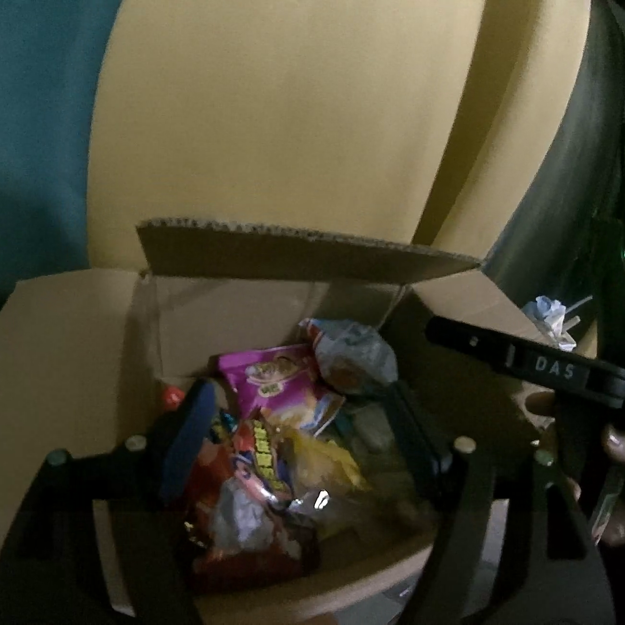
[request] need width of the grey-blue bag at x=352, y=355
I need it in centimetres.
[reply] 6.7
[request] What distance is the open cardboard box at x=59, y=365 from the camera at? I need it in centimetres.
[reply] 11.7
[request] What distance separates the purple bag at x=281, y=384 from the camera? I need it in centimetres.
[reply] 25.7
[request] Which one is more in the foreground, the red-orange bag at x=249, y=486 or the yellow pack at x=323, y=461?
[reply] red-orange bag
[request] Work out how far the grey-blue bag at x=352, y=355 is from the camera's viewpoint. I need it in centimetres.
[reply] 25.1
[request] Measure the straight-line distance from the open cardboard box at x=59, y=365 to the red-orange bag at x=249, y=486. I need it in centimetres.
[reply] 13.3
